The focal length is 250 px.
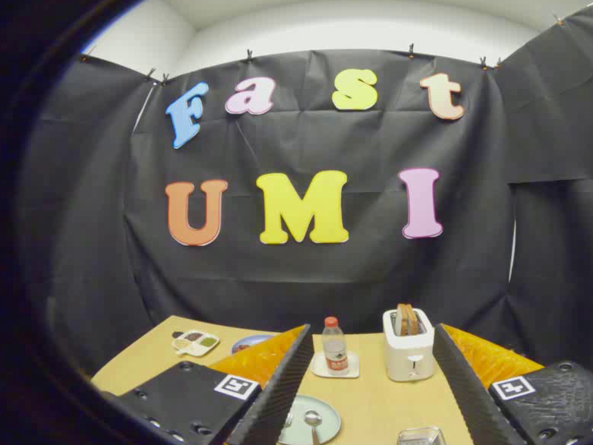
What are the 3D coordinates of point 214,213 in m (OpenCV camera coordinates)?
(-0.365, -0.045, 1.028)

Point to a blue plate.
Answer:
(250, 341)

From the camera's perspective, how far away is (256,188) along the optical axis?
39.17 inches

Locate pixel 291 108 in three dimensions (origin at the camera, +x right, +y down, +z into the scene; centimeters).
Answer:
(-6.0, -55.3, 96.0)

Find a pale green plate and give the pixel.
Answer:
[326, 429]

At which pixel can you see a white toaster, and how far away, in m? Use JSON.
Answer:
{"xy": [408, 353], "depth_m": 0.441}

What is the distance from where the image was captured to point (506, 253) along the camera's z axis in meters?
0.71

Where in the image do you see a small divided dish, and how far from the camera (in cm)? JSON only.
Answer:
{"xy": [194, 342], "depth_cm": 74.6}

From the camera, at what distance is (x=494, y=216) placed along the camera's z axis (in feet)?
2.42

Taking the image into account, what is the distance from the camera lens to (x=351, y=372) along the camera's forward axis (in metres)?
0.55

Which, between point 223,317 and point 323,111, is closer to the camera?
point 323,111

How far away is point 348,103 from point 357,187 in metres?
0.42

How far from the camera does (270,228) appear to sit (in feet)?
3.22

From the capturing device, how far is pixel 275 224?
38.44 inches

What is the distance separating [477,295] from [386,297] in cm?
40.2

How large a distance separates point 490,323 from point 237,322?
44.47 inches

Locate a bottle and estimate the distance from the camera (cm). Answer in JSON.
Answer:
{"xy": [335, 349], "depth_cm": 53.3}

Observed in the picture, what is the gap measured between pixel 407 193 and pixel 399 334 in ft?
1.99

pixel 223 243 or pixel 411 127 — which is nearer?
pixel 411 127

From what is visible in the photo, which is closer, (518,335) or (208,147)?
(518,335)

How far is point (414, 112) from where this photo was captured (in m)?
0.84

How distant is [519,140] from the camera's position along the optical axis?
0.62 metres
